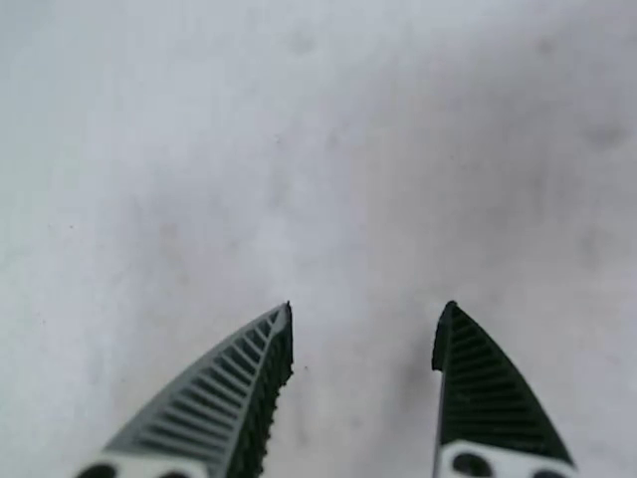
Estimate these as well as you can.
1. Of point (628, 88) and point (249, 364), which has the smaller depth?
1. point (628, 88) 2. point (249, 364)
2. point (249, 364)
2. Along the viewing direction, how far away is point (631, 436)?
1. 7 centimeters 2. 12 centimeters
2. 12 centimeters
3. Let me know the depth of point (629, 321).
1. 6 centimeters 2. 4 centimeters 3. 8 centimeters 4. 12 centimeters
4. 12 centimeters
